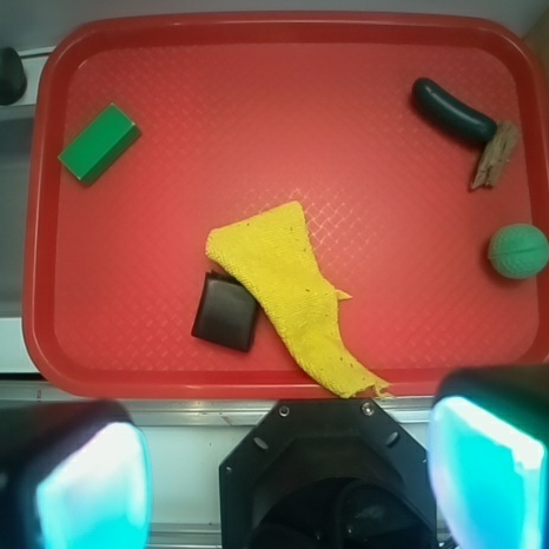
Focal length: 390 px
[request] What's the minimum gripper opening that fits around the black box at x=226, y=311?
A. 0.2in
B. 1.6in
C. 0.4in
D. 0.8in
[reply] B
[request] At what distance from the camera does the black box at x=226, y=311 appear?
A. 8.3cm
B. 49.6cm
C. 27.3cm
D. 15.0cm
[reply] C
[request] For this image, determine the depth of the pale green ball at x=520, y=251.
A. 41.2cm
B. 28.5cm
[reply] B
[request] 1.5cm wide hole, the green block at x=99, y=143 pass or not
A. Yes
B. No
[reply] B
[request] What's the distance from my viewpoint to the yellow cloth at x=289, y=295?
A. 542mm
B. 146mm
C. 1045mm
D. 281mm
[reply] D
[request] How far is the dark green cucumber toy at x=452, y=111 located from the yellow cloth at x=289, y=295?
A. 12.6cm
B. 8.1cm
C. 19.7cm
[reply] C
